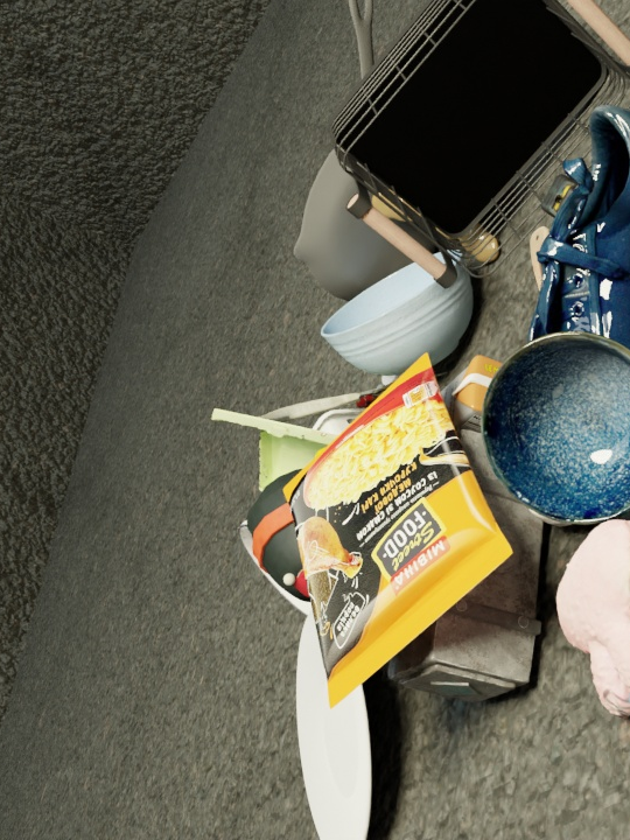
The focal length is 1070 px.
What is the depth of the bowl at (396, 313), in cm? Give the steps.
Edges: (337, 353), (470, 276)
Actual size across the line of sight ~ 14.4 cm
Size in the image = sqrt((470 - 337)**2 + (353 - 276)**2) = 154 px
Depth = focal length * actual size / size in the image = 1070 * 14.4 / 154 = 100.1 cm
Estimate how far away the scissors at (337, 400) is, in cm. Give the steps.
Edges: (265, 418), (397, 378)
Actual size across the line of sight ~ 13.5 cm
Size in the image = sqrt((397 - 265)**2 + (418 - 378)**2) = 138 px
Depth = focal length * actual size / size in the image = 1070 * 13.5 / 138 = 104.7 cm
